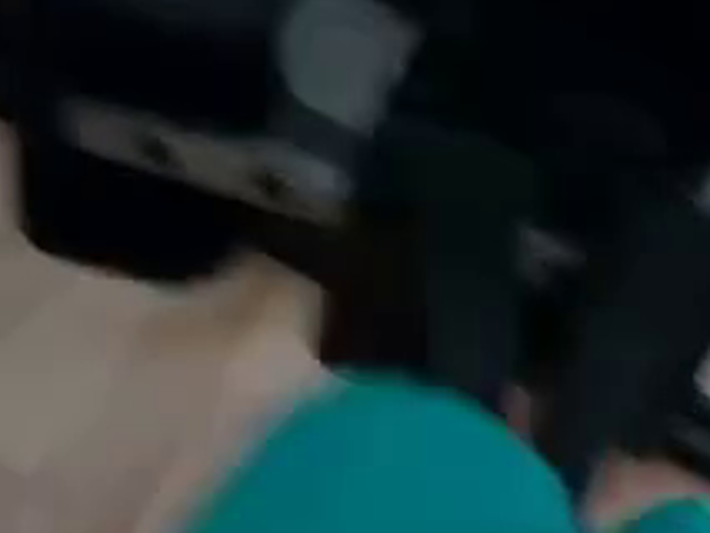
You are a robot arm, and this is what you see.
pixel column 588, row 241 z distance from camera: 193 millimetres
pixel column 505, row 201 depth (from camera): 180 millimetres
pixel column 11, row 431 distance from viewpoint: 466 millimetres
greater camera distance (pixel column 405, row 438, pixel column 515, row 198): Pixel column 515, row 198
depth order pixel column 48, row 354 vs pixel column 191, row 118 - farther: Pixel column 48, row 354
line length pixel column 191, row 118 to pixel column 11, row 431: 300 millimetres
